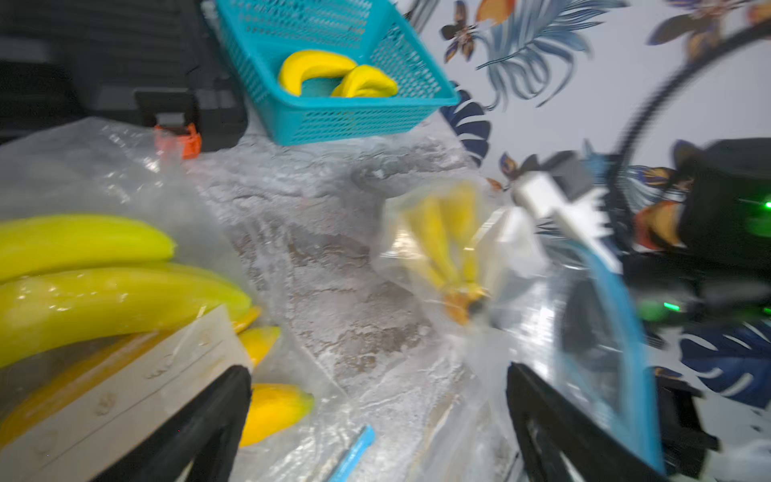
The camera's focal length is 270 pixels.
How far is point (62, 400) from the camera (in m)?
0.14
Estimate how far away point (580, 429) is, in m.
0.07
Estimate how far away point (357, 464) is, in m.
0.25
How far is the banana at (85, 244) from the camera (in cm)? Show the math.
Real size ≈ 3.1 cm
Opposite edges: (81, 214), (88, 266)
Apparent size = sqrt((88 - 81)^2 + (266 - 214)^2) = 52 px
Distance from the camera = focal length * real size / apparent size = 270 * 3.1 / 52 = 16.1 cm
